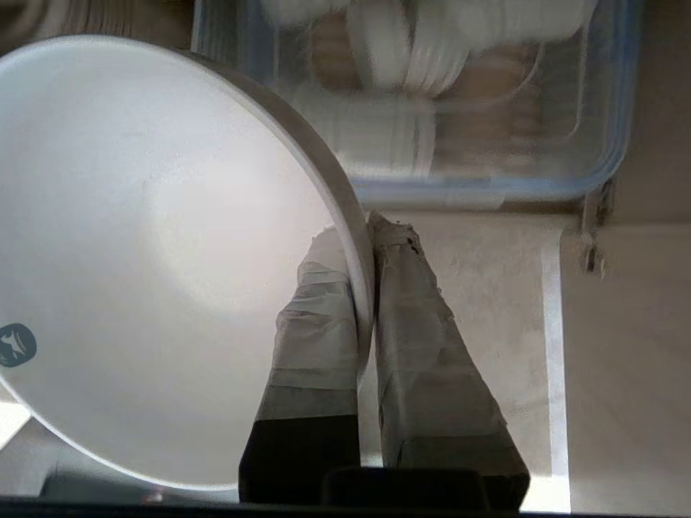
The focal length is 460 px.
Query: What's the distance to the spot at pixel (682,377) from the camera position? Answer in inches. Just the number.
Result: 12.0
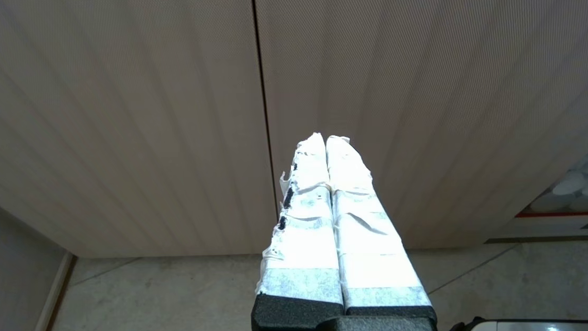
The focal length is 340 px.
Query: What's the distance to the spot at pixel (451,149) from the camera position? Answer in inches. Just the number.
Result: 16.5
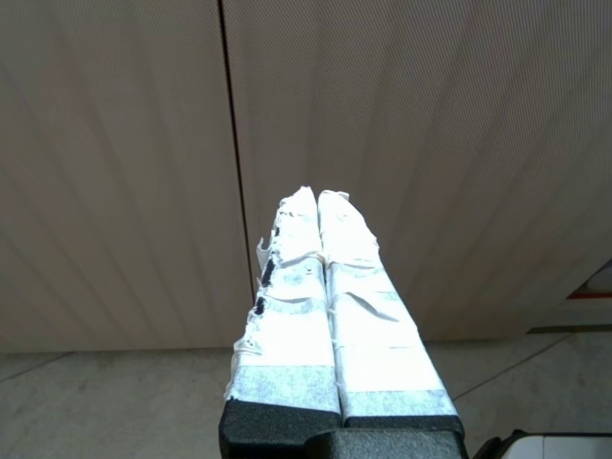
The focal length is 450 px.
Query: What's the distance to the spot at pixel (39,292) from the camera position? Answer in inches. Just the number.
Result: 20.4
